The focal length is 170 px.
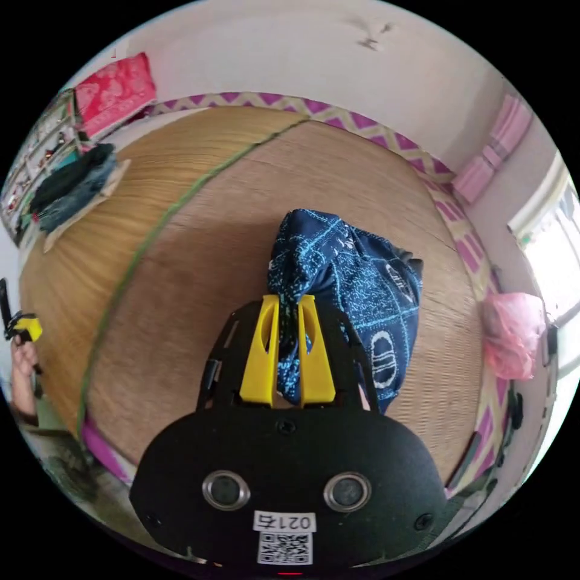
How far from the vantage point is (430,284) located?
1.274 ft

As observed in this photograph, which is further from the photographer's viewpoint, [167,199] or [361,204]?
[361,204]

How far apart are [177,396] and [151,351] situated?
0.267 ft

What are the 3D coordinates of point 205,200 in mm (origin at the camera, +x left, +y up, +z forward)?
(217, 235, 352)

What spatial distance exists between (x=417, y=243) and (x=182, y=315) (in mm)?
656

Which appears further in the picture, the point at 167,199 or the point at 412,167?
the point at 412,167

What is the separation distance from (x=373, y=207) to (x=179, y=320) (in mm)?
605

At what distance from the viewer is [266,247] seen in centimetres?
32.5

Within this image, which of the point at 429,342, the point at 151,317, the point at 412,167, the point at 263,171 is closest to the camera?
the point at 151,317

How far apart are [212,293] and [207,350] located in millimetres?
94

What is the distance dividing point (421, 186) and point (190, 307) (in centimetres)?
129.7

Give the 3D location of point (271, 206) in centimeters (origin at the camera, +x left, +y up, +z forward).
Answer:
(5.2, 21.9, 38.3)

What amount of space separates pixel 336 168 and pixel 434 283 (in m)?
0.542

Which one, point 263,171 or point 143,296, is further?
point 263,171

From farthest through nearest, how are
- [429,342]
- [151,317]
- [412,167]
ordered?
1. [412,167]
2. [429,342]
3. [151,317]

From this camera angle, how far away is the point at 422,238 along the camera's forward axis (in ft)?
1.555

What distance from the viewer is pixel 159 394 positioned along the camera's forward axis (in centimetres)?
18.6

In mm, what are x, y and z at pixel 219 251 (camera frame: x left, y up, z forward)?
(141, 86, 302)

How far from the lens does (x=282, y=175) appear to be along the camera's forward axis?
452mm

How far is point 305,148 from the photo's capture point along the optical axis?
1.917 feet

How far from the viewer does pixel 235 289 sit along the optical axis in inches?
10.96

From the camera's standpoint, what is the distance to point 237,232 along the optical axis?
32.8 cm

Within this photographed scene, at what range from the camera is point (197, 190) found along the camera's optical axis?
1.186 feet
